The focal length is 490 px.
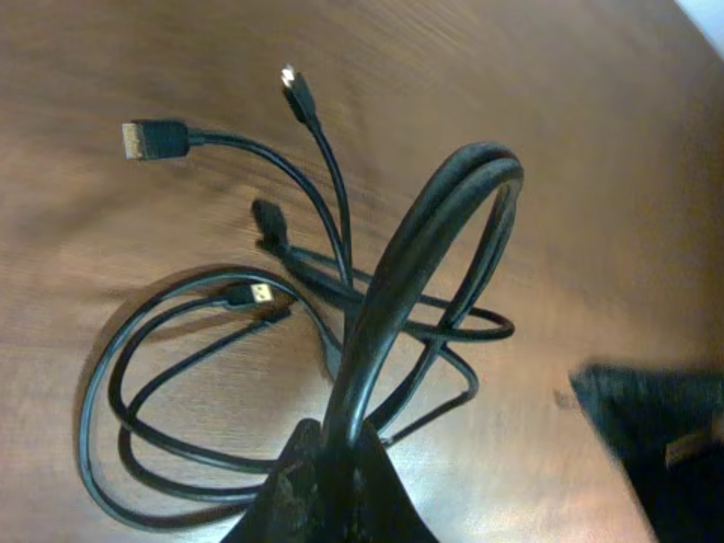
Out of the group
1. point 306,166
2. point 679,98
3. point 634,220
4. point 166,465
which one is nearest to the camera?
point 166,465

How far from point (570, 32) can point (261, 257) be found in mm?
425

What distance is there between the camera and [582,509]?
566mm

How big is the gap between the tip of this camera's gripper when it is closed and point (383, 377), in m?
0.296

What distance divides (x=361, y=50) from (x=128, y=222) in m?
0.210

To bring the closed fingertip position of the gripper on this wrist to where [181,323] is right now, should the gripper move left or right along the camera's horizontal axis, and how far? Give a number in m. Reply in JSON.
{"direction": "left", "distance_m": 0.105}

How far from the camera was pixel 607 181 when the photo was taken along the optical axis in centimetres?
57.1

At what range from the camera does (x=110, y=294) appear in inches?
10.58

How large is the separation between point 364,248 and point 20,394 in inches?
9.17

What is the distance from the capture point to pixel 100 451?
268 mm

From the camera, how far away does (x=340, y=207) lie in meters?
0.353

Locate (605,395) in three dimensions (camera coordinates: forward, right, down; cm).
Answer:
(21.9, 10.7, 5.5)

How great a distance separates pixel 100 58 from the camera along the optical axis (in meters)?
0.261

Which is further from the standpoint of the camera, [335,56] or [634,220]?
[634,220]

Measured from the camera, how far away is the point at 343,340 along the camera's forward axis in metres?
0.362

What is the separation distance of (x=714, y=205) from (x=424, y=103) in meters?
0.599

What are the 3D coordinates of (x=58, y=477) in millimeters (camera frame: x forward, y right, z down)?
(256, -164, 111)

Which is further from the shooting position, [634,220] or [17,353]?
[634,220]

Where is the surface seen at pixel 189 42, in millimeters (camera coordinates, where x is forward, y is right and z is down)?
(290, -104, -138)

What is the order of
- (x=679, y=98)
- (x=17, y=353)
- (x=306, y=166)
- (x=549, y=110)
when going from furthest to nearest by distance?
(x=679, y=98) → (x=549, y=110) → (x=306, y=166) → (x=17, y=353)

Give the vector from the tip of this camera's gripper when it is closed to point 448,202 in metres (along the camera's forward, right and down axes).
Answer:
(-0.012, 0.019, -0.045)

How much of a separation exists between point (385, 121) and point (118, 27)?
19.1 centimetres

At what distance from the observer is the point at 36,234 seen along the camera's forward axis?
247 mm

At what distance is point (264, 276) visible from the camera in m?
0.322

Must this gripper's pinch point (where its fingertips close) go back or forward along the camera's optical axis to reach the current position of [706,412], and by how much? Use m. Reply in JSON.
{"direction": "forward", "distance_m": 0.127}

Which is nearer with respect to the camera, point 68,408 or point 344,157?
point 68,408

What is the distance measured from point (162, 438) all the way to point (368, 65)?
0.295 metres
